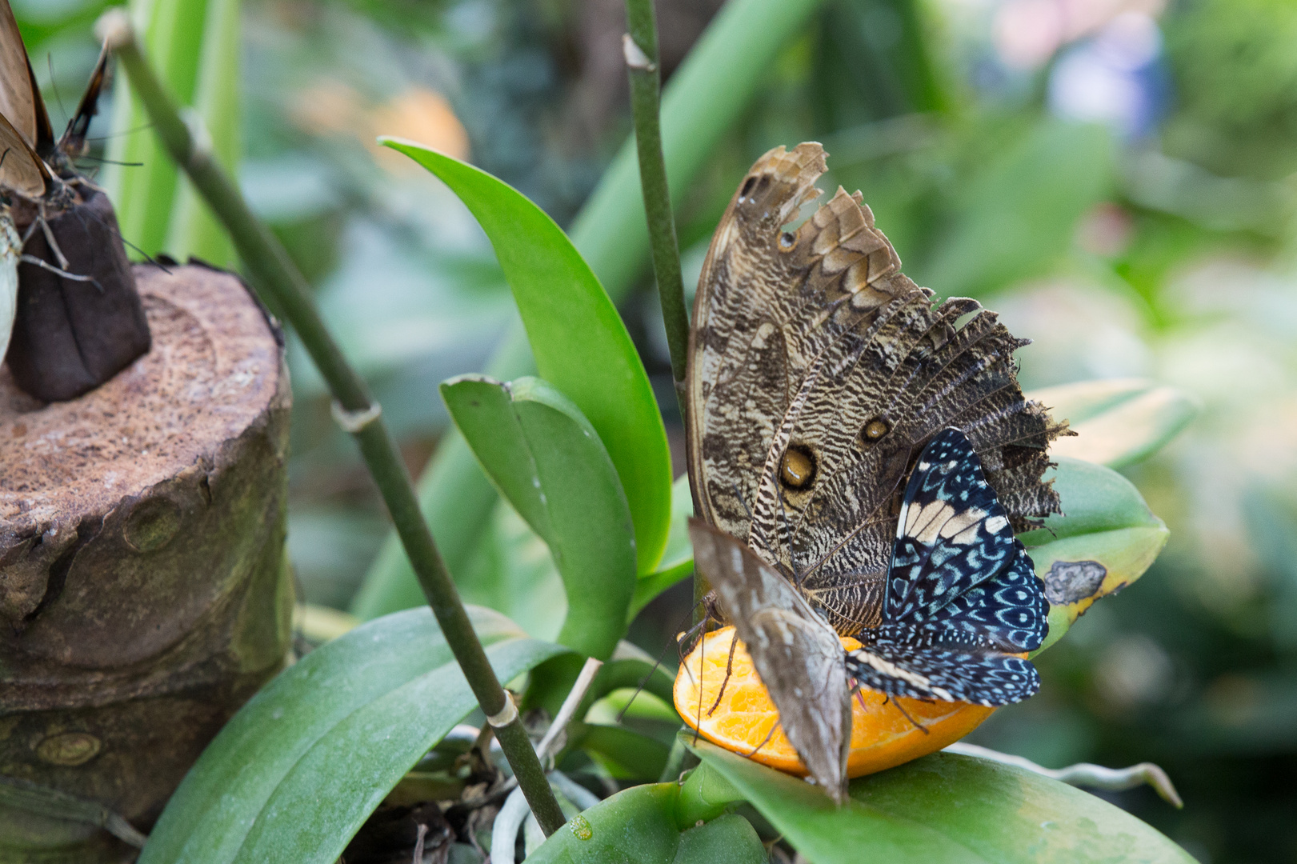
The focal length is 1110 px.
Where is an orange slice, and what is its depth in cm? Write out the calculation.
Pixel: (760, 715)
Edge pixels: (674, 692), (970, 730)
Span in the image = √((970 − 674)² + (730 − 692)²) = 298 px
True span ≈ 5.6 cm
Depth = focal length × true span ÷ span in the image = 1110 × 5.6 ÷ 298 = 20.9 cm
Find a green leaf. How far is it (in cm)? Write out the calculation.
Pixel: (571, 336)
Edge pixels: (411, 142), (660, 558)
Span in the image = √((660 − 411)² + (558 − 142)²) = 485 px
True span ≈ 10.3 cm
Depth = focal length × true span ÷ span in the image = 1110 × 10.3 ÷ 485 = 23.6 cm
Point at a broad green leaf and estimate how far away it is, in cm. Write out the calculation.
Pixel: (943, 814)
Edge pixels: (702, 767), (1188, 857)
Span in the image = √((1188 − 702)² + (857 − 767)²) = 494 px
True span ≈ 8.8 cm
Depth = focal length × true span ÷ span in the image = 1110 × 8.8 ÷ 494 = 19.8 cm
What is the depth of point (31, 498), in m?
0.218
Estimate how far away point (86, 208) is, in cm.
23.8
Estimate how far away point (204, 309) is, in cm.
27.7
